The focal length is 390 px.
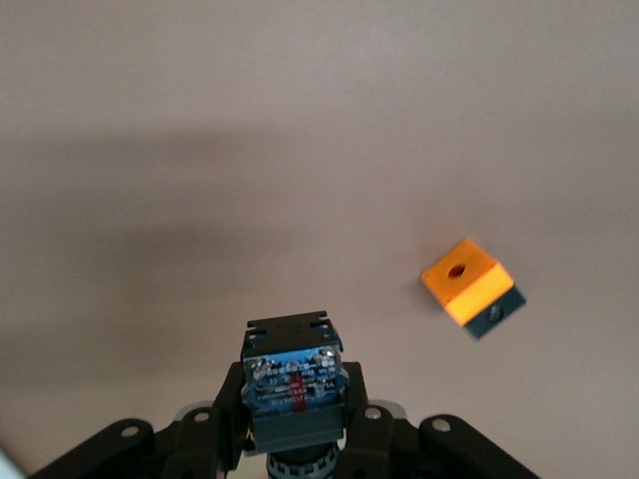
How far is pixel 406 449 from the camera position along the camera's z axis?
0.346ft

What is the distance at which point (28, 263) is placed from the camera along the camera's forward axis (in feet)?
1.344

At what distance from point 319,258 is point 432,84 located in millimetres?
220

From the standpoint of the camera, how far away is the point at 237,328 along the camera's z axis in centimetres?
46.7

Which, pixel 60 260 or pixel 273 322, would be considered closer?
pixel 273 322

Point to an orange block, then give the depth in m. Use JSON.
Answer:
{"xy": [468, 284], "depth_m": 0.398}

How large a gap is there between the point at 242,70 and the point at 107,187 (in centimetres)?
18.0

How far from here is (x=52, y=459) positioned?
1.671 ft

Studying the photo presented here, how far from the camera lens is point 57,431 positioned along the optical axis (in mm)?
494

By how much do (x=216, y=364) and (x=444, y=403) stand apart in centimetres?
32.6

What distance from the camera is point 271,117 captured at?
38.3 centimetres

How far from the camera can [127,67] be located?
0.353 meters

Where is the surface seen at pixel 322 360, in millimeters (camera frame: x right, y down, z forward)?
(0, 41, 133)

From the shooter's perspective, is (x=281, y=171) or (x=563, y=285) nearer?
(x=281, y=171)

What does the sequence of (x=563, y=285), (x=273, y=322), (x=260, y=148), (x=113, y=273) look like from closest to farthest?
(x=273, y=322)
(x=260, y=148)
(x=113, y=273)
(x=563, y=285)

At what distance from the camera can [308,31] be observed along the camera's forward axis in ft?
1.173

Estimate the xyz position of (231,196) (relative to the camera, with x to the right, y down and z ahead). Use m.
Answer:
(-0.096, -0.047, 0.408)

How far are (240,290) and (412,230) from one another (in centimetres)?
21.2
